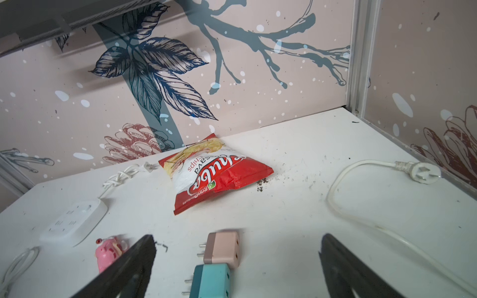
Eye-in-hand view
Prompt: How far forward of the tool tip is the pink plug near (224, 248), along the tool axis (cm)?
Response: Around 8.9 centimetres to go.

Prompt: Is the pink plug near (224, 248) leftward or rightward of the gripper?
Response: I'm going with left.

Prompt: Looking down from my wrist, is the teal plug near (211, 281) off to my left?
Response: Yep.

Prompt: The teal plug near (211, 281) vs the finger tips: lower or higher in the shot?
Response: The teal plug near (211, 281) is lower in the shot.

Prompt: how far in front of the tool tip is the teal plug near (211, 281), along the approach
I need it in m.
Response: Around 0.055 metres forward.

